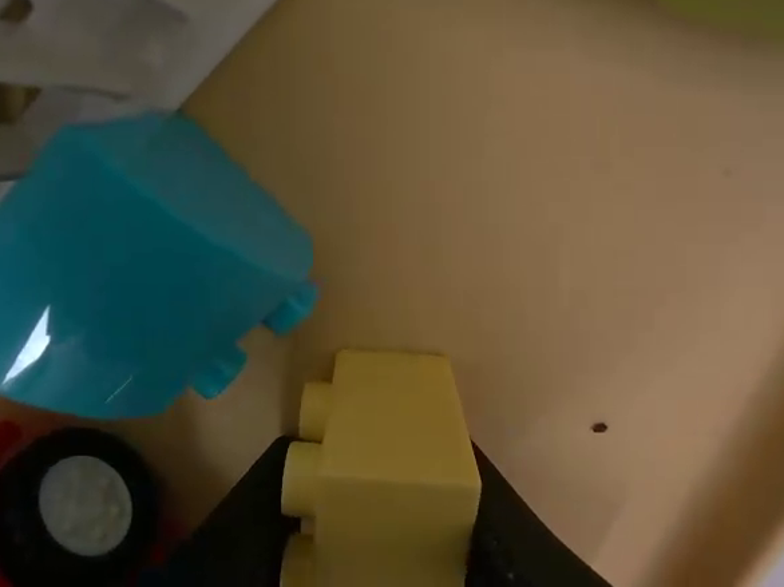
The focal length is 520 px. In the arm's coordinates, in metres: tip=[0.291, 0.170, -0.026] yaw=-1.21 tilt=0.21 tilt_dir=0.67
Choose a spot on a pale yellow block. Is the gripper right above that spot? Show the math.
Pale yellow block: pixel (396, 468)
Where the gripper would land: (369, 460)
Gap right in the picture ~ 0.005 m
Gap up in the picture ~ 0.018 m
Picture right, in the arm's axes = (cos(yaw), sin(yaw)) = (cos(-1.21), sin(-1.21)) = (0.353, -0.936)
Picture up, in the arm's axes = (-sin(yaw), cos(yaw)) = (0.936, 0.353)
Move = gap right * picture right + gap up * picture up = 0.005 * (0.353, -0.936) + 0.018 * (0.936, 0.353) = (0.019, 0.002) m
New position = tip + move = (0.291, 0.170) + (0.019, 0.002) = (0.310, 0.172) m
Distance to move = sqrt(0.019**2 + 0.002**2) = 0.019 m
Lined up (within 0.02 m)? 0.019 < 0.02, so yes
